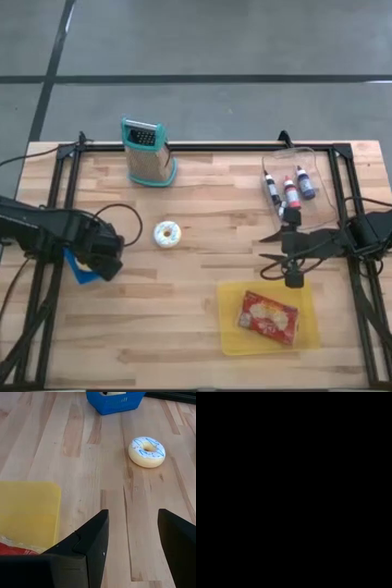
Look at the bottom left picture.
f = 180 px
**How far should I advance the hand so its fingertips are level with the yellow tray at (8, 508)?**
Roughly 140 millimeters.

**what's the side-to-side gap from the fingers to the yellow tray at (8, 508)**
Left by 179 millimeters.

